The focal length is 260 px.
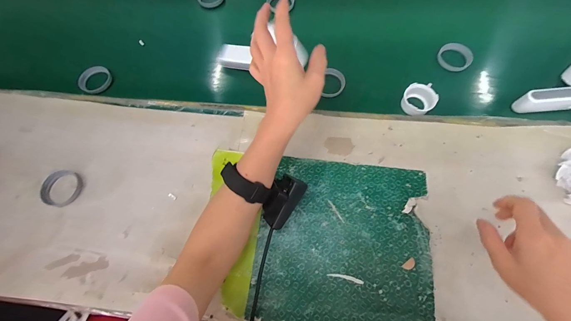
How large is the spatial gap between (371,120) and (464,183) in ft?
0.564

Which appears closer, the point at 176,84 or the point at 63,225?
the point at 63,225

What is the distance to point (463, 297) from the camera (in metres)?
0.348

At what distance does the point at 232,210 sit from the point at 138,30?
1.095 metres

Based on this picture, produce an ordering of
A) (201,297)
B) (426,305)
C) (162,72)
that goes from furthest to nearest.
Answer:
1. (162,72)
2. (426,305)
3. (201,297)

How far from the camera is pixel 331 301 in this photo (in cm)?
35.1

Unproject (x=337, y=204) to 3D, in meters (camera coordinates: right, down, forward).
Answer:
(0.081, 0.069, 0.399)

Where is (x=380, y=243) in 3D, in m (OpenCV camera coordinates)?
(0.139, 0.122, 0.376)

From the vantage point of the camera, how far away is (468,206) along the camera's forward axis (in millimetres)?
387

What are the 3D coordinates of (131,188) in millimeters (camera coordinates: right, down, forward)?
(-252, 46, 422)

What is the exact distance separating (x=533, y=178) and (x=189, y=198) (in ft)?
1.770

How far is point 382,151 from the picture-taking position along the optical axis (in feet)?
1.387

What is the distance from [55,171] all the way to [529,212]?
2.209ft

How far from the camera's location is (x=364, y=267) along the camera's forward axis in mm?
366

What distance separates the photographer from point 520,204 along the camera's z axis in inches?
11.58

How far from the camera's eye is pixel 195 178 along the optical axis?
42.2 centimetres

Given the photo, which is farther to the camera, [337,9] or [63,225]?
[337,9]

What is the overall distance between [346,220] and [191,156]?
0.274m

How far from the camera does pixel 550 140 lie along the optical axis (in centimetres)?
41.4

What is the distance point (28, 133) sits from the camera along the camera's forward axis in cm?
44.6

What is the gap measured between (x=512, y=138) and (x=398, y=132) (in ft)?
0.576

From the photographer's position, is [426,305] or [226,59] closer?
[426,305]

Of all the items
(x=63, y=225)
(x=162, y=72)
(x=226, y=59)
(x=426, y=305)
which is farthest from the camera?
(x=162, y=72)
